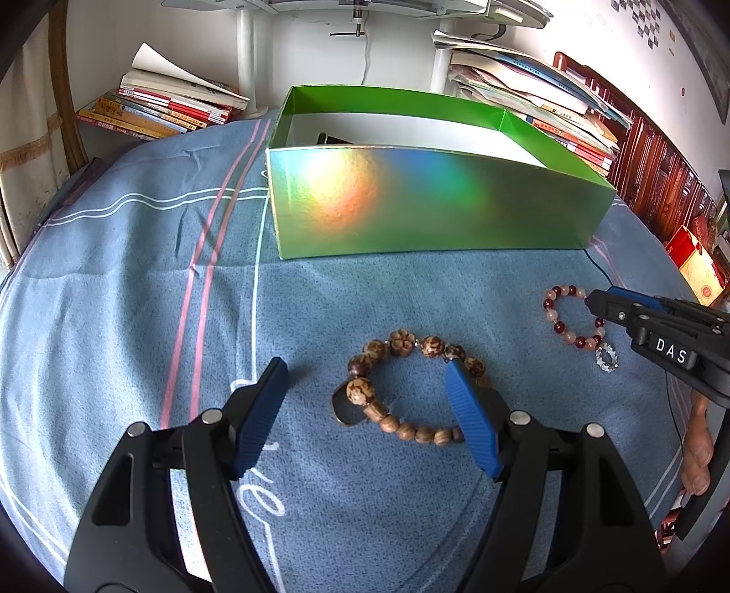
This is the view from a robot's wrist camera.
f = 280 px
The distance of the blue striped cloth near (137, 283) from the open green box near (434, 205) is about 199 millimeters.
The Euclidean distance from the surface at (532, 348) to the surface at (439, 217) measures 97 millimeters.
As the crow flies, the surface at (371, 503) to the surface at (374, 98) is 343 millimeters.
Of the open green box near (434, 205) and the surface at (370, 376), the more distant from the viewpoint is the open green box near (434, 205).
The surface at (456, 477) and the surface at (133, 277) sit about 225 millimeters from each other.
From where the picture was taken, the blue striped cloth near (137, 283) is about 144 millimeters away.
